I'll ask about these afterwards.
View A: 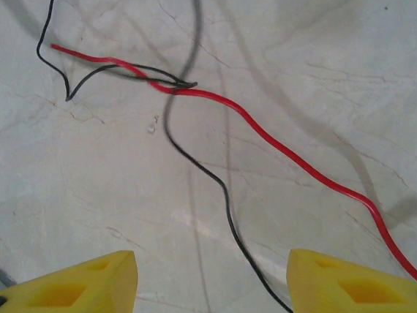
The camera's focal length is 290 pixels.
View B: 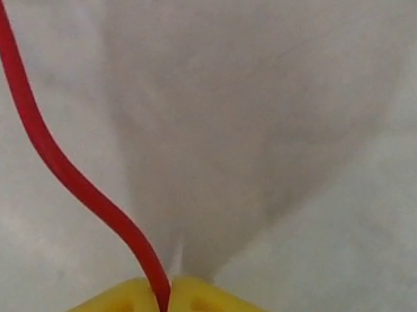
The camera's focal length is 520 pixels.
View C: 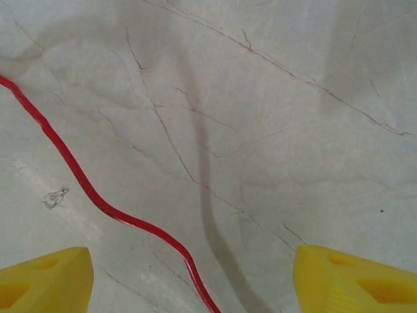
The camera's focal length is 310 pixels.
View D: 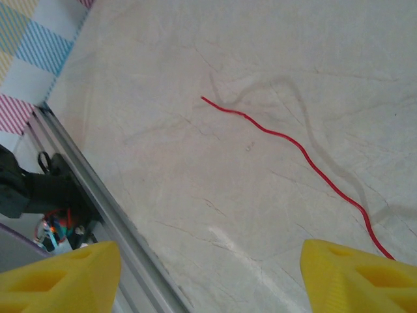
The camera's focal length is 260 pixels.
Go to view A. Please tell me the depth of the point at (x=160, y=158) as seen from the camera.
I'd say 6.3 inches.

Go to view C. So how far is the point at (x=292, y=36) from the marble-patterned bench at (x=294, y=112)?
My estimate is 1.0 inches.

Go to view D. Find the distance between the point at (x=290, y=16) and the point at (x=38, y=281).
About 11.4 inches apart.

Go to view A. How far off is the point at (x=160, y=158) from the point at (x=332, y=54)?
Approximately 3.9 inches.

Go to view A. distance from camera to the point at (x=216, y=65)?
I'd say 5.6 inches.

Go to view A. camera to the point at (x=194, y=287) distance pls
6.0 inches from the camera.

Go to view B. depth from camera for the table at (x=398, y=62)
Somewhere near 3.6 inches.

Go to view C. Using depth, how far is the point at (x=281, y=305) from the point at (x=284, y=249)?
Around 0.8 inches.

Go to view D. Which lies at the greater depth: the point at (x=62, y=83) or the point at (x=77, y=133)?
The point at (x=62, y=83) is farther.

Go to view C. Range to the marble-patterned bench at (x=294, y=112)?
Maybe 4.4 inches.

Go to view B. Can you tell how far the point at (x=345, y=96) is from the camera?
Its depth is about 3.6 inches.

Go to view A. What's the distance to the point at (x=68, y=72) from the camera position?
The camera is 7.6 inches from the point at (x=68, y=72).

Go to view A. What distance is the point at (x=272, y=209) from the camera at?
Close to 5.2 inches.

